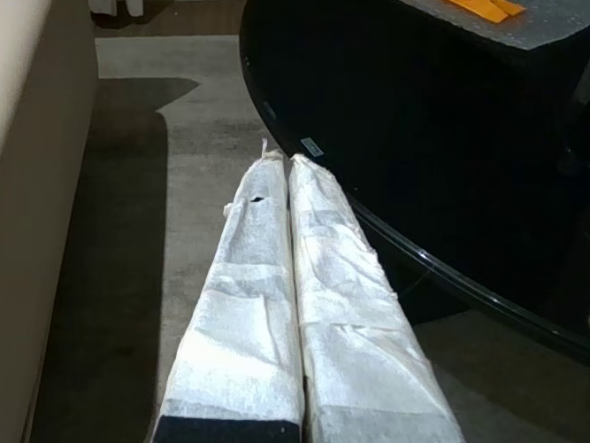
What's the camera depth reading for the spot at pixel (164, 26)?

Approx. 151.2 cm.

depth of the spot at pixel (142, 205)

Approx. 103.6 cm.

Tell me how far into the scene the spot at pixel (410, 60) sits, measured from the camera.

Approx. 62.3 cm.

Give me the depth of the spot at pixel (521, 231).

Approx. 45.3 cm.

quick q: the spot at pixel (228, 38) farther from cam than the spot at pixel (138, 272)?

Yes.

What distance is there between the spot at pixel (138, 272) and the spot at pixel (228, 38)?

Approx. 77.5 cm.

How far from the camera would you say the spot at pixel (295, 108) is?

Approx. 54.5 cm.

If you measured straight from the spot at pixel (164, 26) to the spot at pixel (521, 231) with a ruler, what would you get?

Approx. 130.0 cm.

